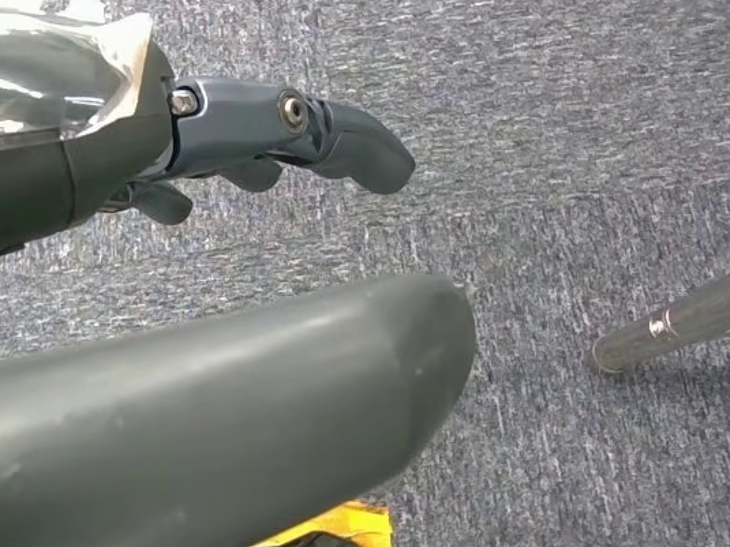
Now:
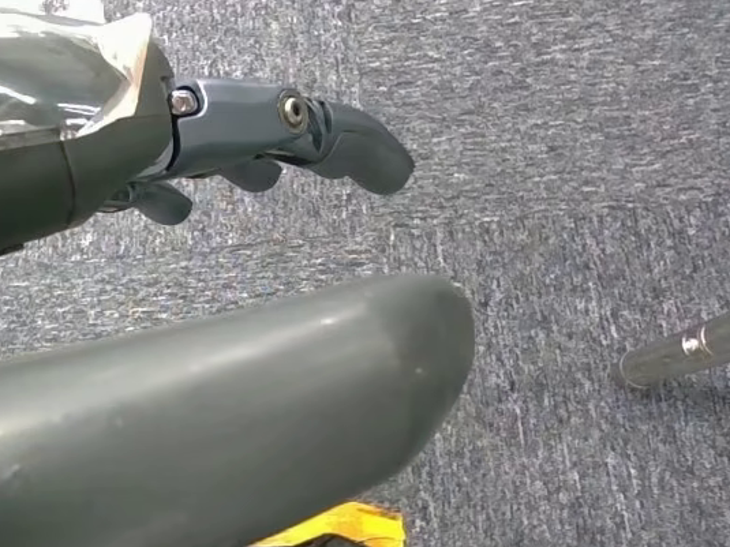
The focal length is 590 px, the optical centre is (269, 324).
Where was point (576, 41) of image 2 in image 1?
[537, 39]
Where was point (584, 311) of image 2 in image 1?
[557, 301]
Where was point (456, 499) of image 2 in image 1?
[440, 491]
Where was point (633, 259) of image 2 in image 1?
[601, 248]
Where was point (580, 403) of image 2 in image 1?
[557, 390]
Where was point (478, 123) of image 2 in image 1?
[446, 121]
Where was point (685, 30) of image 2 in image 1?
[640, 25]
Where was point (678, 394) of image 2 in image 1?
[650, 378]
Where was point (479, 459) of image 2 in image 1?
[461, 450]
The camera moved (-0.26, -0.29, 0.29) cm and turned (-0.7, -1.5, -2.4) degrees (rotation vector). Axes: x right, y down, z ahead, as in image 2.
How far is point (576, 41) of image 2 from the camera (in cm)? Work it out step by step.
In image 1: (537, 39)
Lens distortion: small
Without the rotation = (537, 39) rotated by (0.7, 1.5, 2.4) degrees = (570, 38)
Disparity in x = 570 − 576 = -6 px, too small to triangulate
Depth by eye ≈ 34.6 cm
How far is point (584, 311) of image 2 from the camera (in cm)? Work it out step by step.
In image 1: (557, 301)
Lens distortion: small
Without the rotation = (557, 301) rotated by (0.7, 1.5, 2.4) degrees = (577, 306)
Disparity in x = 577 − 584 = -7 px, too small to triangulate
Depth by eye ≈ 30.5 cm
